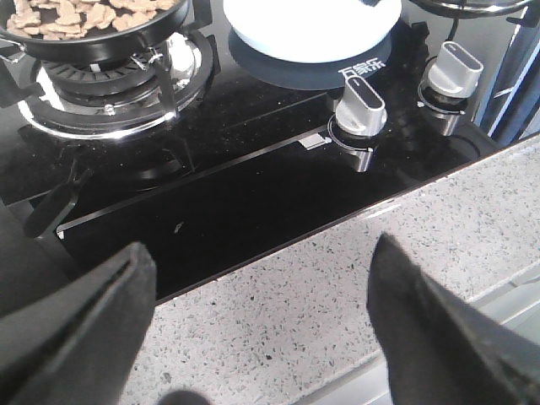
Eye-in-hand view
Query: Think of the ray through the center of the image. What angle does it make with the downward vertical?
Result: 34°
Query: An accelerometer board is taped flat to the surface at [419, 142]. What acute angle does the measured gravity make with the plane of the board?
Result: 89°
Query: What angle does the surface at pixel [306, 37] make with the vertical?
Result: 83°
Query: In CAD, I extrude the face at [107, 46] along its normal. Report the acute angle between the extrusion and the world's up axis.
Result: 73°
